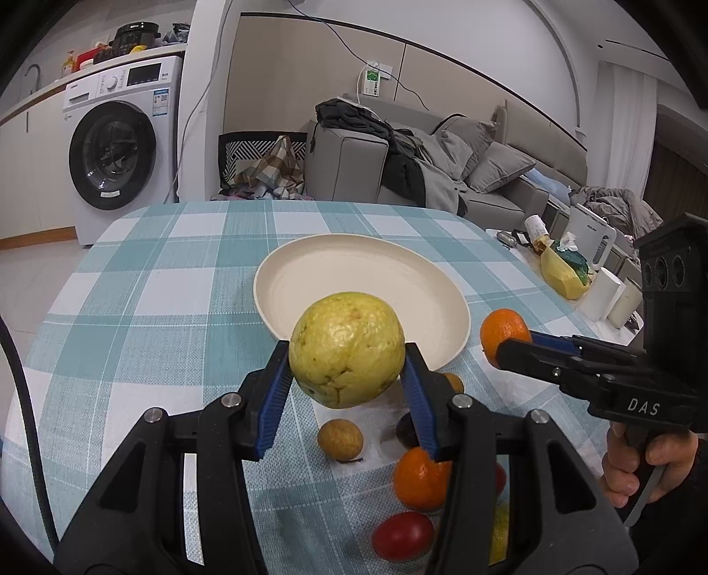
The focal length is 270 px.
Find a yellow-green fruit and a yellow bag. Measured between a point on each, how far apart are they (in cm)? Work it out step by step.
Yellow-green fruit: at (348, 344), depth: about 9.1 cm
Yellow bag: at (559, 274), depth: about 52.5 cm
Gap across the image: about 53.1 cm
Depth gap = 52.5 - 9.1 = 43.4 cm
Total distance = sqrt(gap across the image^2 + depth gap^2) = sqrt(53.1^2 + 43.4^2) = 68.6 cm
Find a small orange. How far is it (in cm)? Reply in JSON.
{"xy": [502, 324], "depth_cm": 14.3}
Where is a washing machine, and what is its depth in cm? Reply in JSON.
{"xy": [144, 152], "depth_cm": 76.1}
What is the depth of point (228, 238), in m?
0.320
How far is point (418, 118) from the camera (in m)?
1.470
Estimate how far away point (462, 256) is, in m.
0.392
